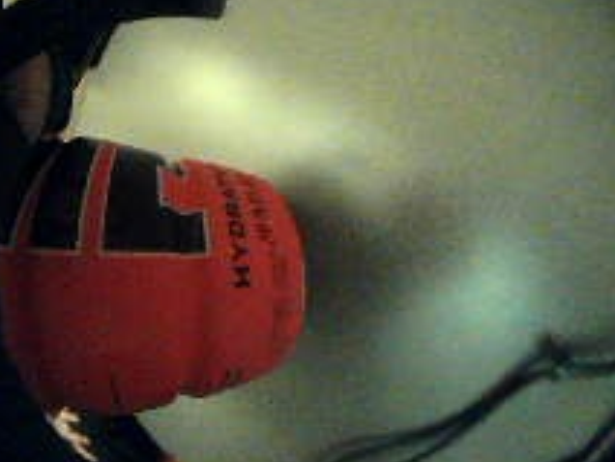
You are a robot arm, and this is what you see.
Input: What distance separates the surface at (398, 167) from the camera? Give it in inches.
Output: roughly 2.7 inches
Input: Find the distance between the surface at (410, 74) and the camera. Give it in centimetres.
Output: roughly 6.3 centimetres
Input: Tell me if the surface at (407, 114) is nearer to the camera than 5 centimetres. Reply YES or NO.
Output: NO
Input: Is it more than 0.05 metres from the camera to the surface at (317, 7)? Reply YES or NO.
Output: YES
